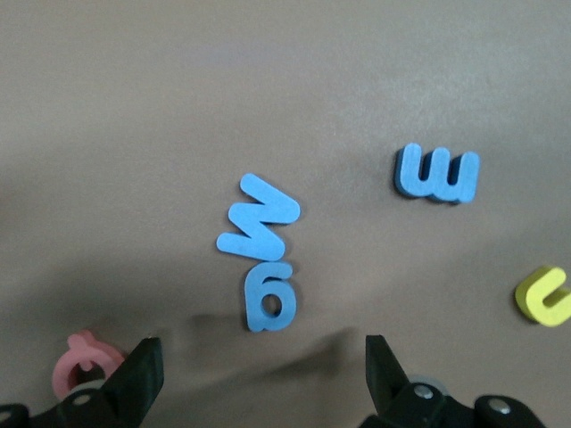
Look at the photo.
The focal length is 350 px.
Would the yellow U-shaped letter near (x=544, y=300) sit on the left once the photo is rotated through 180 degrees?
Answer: Yes.
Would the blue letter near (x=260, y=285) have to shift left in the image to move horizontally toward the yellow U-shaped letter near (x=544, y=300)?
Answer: No.
